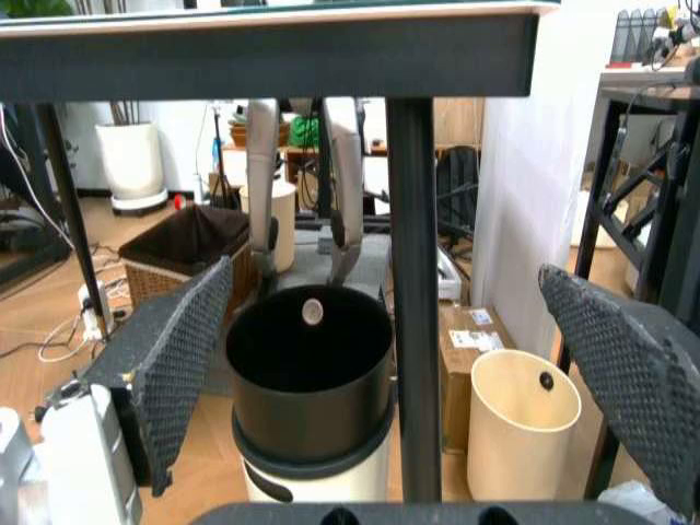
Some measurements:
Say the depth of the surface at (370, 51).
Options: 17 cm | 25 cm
25 cm
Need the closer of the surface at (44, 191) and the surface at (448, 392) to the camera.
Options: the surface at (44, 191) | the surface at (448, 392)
the surface at (448, 392)
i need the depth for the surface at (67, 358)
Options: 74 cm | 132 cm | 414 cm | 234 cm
132 cm
